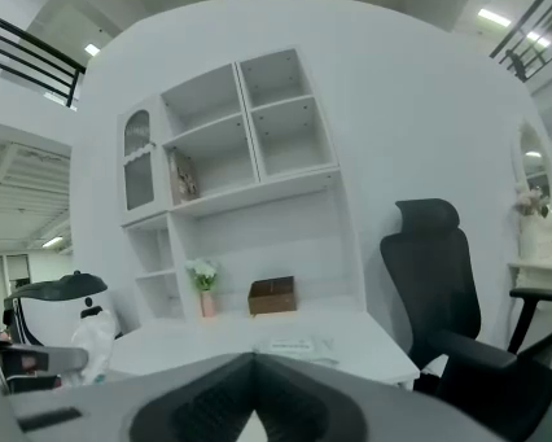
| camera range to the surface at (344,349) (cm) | 39.2 |
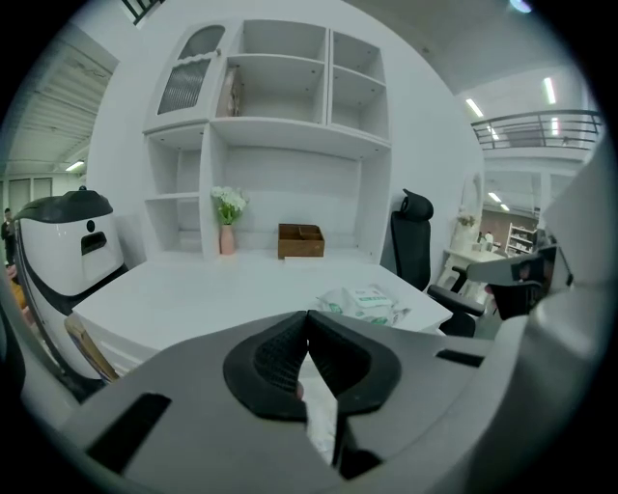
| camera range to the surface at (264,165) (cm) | 61.8 |
